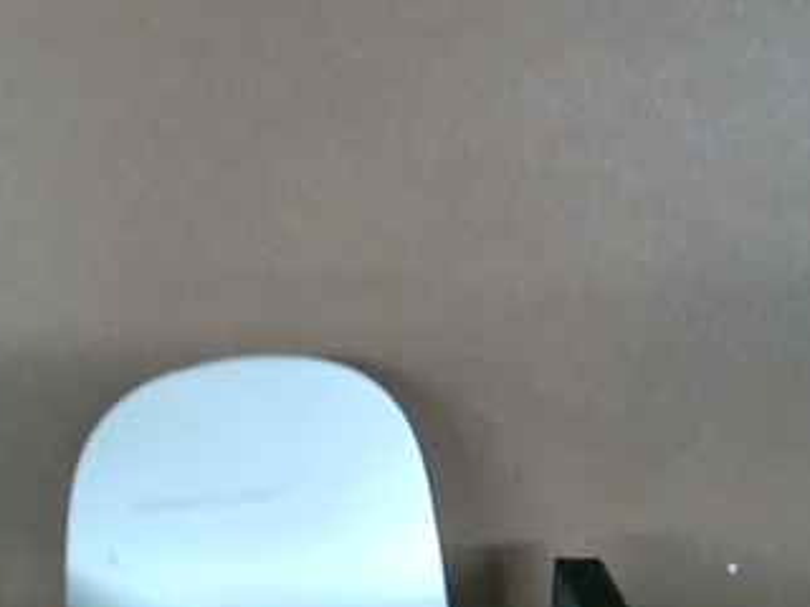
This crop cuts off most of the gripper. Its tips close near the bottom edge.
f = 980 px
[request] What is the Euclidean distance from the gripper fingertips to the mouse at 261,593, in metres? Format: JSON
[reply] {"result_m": 0.019}
